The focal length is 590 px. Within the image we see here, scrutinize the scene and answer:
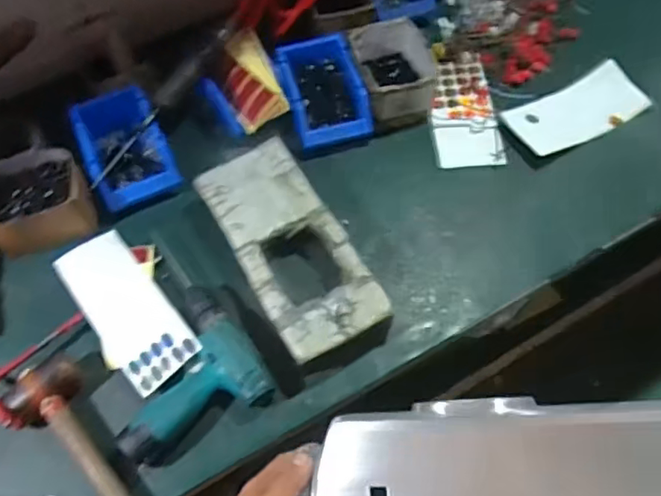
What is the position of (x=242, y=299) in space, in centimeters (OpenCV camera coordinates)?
(-12.6, 7.5, 84.6)

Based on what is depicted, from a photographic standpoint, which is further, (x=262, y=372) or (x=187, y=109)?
(x=187, y=109)

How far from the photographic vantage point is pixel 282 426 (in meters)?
0.766

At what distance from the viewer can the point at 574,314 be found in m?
1.460

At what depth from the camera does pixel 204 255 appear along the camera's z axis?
2.881 ft

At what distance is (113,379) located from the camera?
775 mm

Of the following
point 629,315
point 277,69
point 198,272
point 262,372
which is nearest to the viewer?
point 262,372

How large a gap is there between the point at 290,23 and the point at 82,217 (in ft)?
1.545

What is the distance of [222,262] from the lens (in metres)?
0.875

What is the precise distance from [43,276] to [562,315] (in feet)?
4.020

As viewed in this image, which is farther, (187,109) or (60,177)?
(187,109)

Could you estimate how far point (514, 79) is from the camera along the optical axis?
1032mm

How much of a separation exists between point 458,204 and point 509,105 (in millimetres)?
219

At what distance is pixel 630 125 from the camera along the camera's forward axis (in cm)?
97.8

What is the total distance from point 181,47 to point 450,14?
0.497m

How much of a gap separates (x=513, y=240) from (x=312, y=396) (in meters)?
0.376

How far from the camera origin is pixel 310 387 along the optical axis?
78.6 cm

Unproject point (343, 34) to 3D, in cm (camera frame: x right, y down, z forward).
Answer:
(2.2, -35.6, 98.3)

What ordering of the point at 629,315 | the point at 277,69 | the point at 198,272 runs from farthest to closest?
the point at 629,315 > the point at 277,69 > the point at 198,272

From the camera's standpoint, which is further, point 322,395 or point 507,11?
point 507,11

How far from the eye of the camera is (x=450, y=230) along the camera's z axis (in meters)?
0.898

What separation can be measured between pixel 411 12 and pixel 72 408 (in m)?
0.863

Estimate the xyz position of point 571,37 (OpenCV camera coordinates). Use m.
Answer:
(0.445, -0.387, 1.083)
